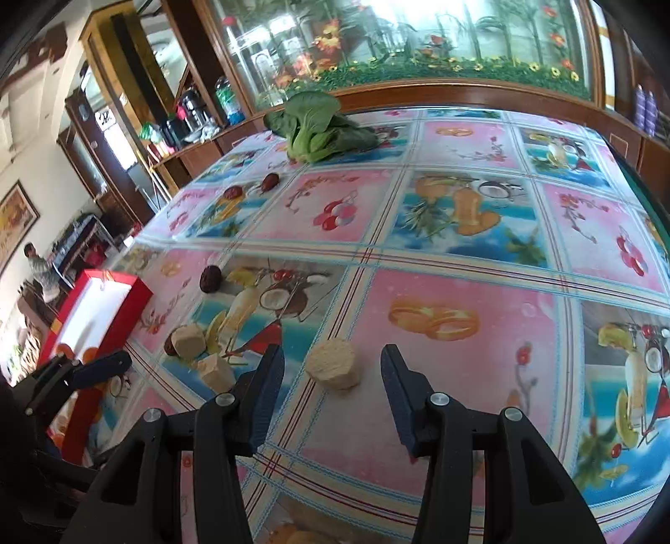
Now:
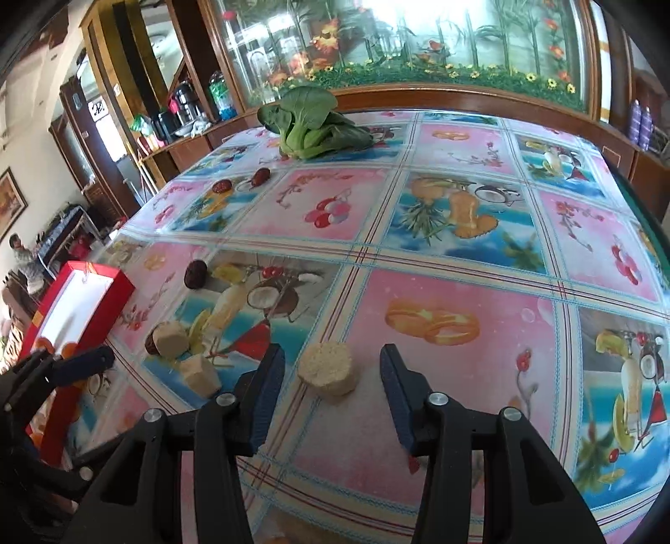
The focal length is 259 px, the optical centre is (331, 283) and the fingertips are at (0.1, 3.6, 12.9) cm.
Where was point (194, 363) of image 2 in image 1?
[210, 362]
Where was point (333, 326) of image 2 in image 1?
[340, 324]
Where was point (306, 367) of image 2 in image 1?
[313, 363]
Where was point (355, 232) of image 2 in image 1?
[360, 233]
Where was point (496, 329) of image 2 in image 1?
[495, 325]
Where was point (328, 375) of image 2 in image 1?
[332, 371]
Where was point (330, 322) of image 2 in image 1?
[337, 321]
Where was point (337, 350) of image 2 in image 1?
[341, 347]
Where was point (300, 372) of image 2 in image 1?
[308, 368]
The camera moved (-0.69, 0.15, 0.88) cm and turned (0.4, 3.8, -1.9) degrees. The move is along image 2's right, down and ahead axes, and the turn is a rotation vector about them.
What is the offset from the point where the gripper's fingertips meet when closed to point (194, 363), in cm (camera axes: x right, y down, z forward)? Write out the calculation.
Match in image 1: (210, 362)
Lens distortion: too large to triangulate
Depth by eye ≈ 12.5 cm
Right of the camera ≈ -7.7 cm
Down from the camera ≈ 4.4 cm
Offset = (right, down, depth) - fingertips = (-7.7, 4.4, 12.5) - (0.1, 3.6, 12.9) = (-7.8, 0.8, -0.4) cm
Between the fingers? no
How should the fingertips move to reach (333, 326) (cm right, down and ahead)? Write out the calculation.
Match in image 1: (340, 324)
Lens distortion: small
Corrected for the turn = (340, 324) rotated by (-0.4, -3.8, 1.9) degrees = (321, 326)
Disparity in x = 321 - 333 = -12 px
Pixels from centre = 321 - 331 = -10 px
Depth = (focal length * move right - pixels from centre * move ahead) / disparity = (259 * (-0.69) - (-10) * 0.88) / (-12) = (-178.71 - (-8.8)) / (-12) = -169.91 / (-12) = 14.2 cm
Right of the camera = (x - centre x) * depth / focal length = (333 - 331) * 14.2 / 259 = 0.1 cm
Down from the camera = (y - centre y) * depth / focal length = (326 - 283) * 14.2 / 259 = 2.4 cm
Offset = (right, down, depth) - fingertips = (0.1, 2.4, 14.2) - (0.1, 3.6, 12.9) = (0.0, -1.2, 1.3) cm
Between the fingers? no
